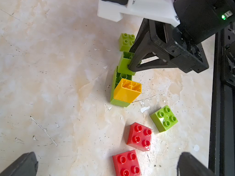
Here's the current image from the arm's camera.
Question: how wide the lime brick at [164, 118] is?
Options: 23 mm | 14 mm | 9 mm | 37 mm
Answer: 37 mm

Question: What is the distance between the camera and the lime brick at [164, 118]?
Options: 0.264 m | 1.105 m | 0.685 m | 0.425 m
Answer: 0.264 m

